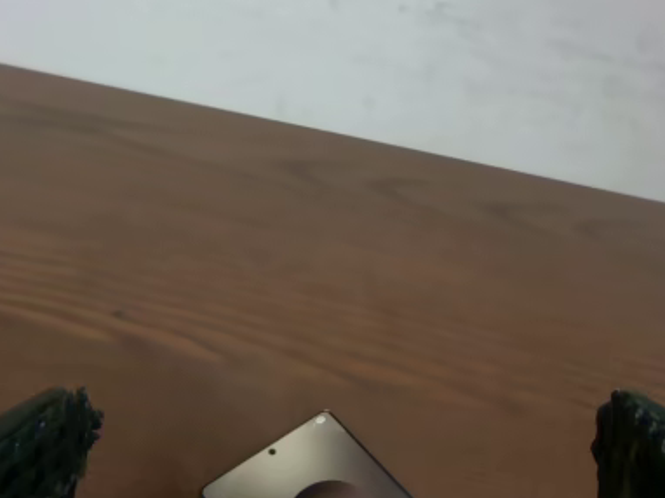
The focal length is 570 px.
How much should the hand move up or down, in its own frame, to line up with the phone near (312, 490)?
14.4 centimetres down
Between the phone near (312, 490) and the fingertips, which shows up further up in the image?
the fingertips
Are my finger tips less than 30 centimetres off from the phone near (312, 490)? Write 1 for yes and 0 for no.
1
